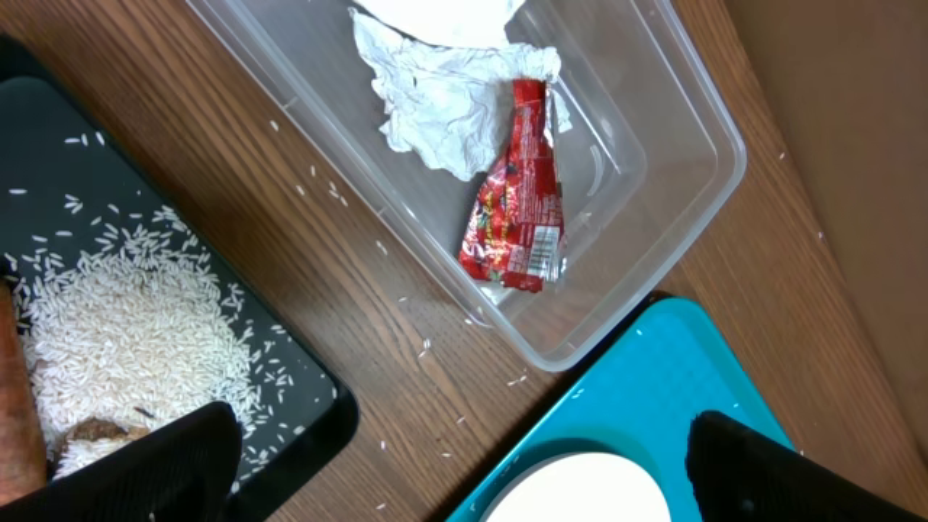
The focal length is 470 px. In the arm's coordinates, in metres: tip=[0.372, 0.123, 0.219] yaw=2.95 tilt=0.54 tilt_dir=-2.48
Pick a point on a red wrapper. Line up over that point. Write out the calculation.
Red wrapper: pixel (514, 237)
Where the gripper would land: (335, 294)
Error right in the image ~ 0.113 m
Error up in the image ~ 0.038 m
Image right, in the arm's axes = (cos(yaw), sin(yaw)) = (cos(2.95), sin(2.95)) = (-0.982, 0.190)
Image up, in the arm's axes = (-sin(yaw), cos(yaw)) = (-0.190, -0.982)
Move = error right * image right + error up * image up = 0.113 * (-0.982, 0.190) + 0.038 * (-0.190, -0.982) = (-0.118, -0.016) m
Target = tip + move = (0.372, 0.123) + (-0.118, -0.016) = (0.254, 0.107) m
Length of the move = sqrt((-0.118)**2 + (-0.016)**2) = 0.119 m
Lined up before moving (within 0.02 m)? 0.119 >= 0.02, so no
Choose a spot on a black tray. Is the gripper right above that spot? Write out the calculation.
Black tray: pixel (52, 167)
Where the gripper would land: (335, 294)
Error right in the image ~ -0.144 m
Error up in the image ~ 0.072 m
Image right, in the arm's axes = (cos(yaw), sin(yaw)) = (cos(2.95), sin(2.95)) = (-0.982, 0.190)
Image up, in the arm's axes = (-sin(yaw), cos(yaw)) = (-0.190, -0.982)
Move = error right * image right + error up * image up = -0.144 * (-0.982, 0.190) + 0.072 * (-0.190, -0.982) = (0.128, -0.098) m
Target = tip + move = (0.372, 0.123) + (0.128, -0.098) = (0.500, 0.025) m
Length of the move = sqrt(0.128**2 + (-0.098)**2) = 0.161 m
Lined up (within 0.02 m)? 0.161 >= 0.02, so no
